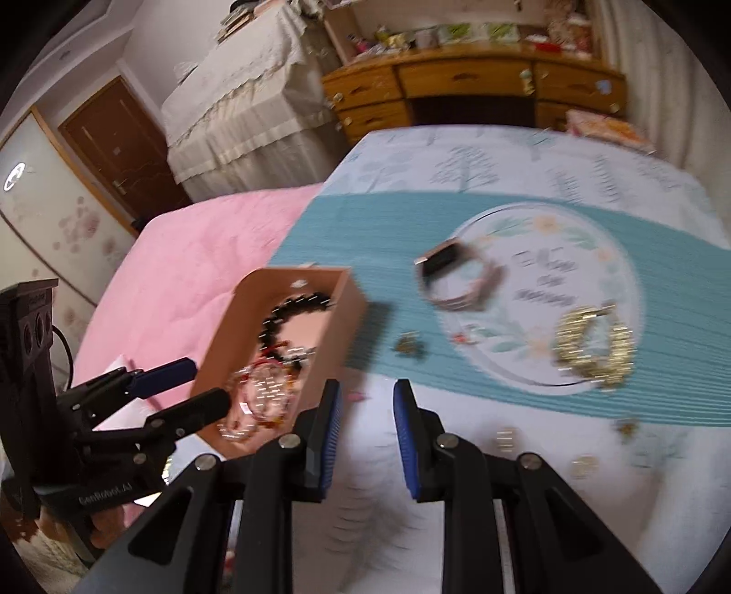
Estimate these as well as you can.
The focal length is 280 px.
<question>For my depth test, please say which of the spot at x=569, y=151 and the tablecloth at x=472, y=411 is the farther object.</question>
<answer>the spot at x=569, y=151</answer>
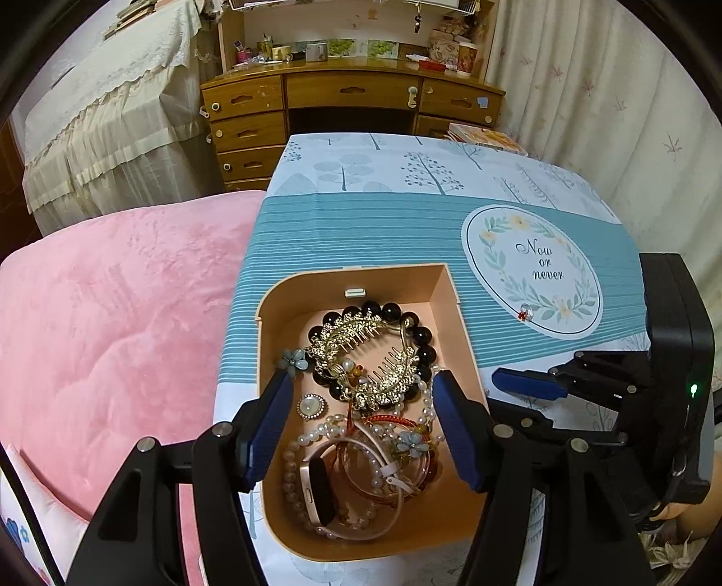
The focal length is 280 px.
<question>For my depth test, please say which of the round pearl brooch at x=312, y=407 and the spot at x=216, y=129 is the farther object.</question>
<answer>the spot at x=216, y=129</answer>
